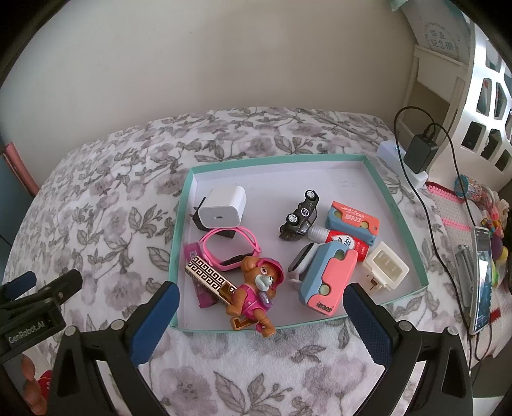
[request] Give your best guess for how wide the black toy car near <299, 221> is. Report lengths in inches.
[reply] Best guess: 1.0 inches.
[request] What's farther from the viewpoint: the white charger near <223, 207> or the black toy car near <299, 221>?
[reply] The black toy car, by depth.
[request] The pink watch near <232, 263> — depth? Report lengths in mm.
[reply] That's 209 millimetres.
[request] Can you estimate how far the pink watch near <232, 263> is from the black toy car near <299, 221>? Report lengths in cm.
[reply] Just about 8.7 centimetres.
